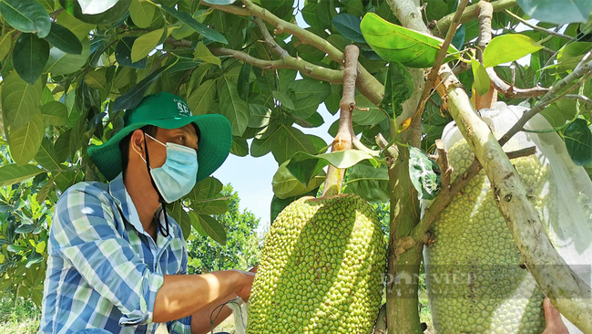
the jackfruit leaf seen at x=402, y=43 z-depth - 1.2 metres
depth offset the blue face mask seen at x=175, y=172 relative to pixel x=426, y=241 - 0.5 metres
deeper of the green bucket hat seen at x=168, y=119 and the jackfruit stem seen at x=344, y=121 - the green bucket hat
